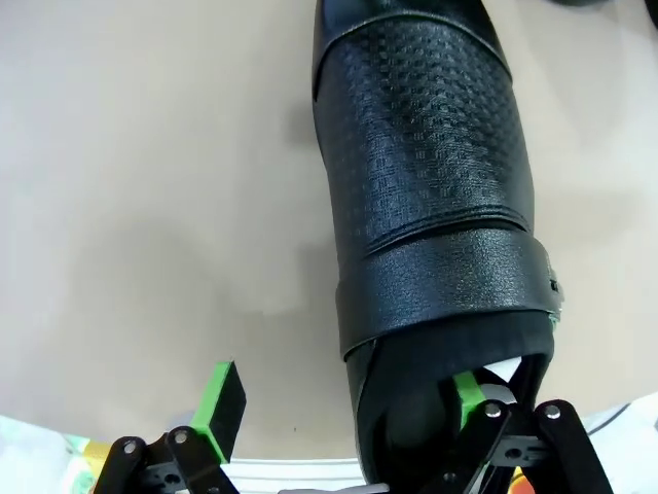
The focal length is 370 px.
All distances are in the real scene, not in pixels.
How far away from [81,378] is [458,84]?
265 millimetres

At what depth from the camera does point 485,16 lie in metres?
0.122

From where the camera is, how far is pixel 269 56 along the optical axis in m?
0.152

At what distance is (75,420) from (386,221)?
0.877ft

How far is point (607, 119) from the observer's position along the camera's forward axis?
0.159 metres

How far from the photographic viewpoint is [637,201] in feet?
0.565

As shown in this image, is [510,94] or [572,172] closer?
[510,94]

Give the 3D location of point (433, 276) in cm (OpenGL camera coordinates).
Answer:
(2.6, -0.6, -9.4)

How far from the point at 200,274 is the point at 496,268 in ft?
0.463

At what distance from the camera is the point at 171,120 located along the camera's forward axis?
15.9cm

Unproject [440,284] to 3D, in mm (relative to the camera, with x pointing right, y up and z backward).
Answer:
(28, -8, -92)

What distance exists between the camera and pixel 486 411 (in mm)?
90

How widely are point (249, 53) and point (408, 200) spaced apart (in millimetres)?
108

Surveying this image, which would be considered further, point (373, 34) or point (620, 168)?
point (620, 168)

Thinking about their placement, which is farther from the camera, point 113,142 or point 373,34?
point 113,142

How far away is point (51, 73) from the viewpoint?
14.7 centimetres

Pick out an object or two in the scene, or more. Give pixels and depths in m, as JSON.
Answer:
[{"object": "shoe", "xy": [422, 155], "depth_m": 0.104}]

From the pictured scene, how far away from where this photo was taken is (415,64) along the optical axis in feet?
0.357
